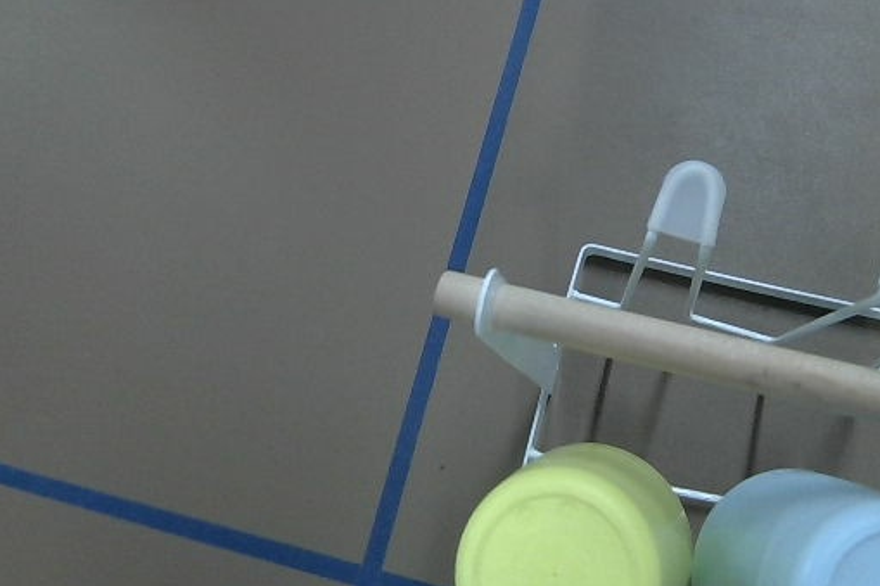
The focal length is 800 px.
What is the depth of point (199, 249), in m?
0.433
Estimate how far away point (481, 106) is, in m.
0.435
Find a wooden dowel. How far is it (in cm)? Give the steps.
Pixel: (818, 381)
Edges: (795, 400), (807, 353)
Size in pixels = √((807 - 795)² + (400 - 353)²) = 49 px
Real size ≈ 1.2 cm
Depth = focal length × real size / size in pixels = 800 × 1.2 / 49 = 19.6 cm
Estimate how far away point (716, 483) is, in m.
0.365
